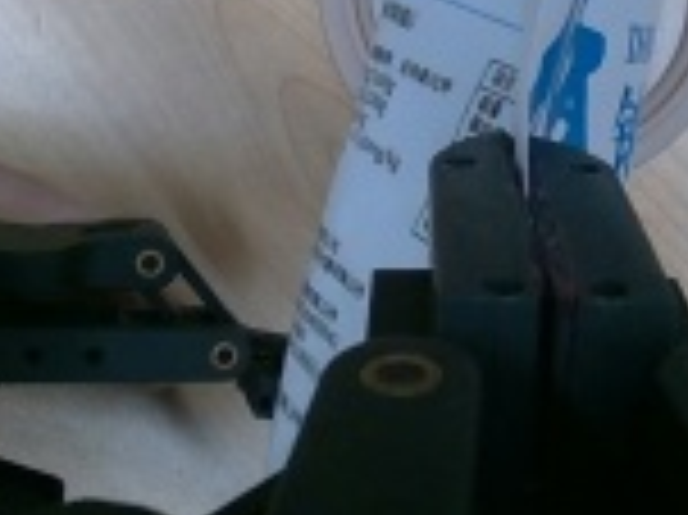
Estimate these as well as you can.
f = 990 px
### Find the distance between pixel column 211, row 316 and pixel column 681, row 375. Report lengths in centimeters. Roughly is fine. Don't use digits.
thirteen centimetres

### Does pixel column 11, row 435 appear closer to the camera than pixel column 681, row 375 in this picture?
no

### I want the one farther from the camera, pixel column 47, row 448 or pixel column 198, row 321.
pixel column 47, row 448

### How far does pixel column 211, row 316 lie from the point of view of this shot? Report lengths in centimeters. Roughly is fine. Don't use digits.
nineteen centimetres

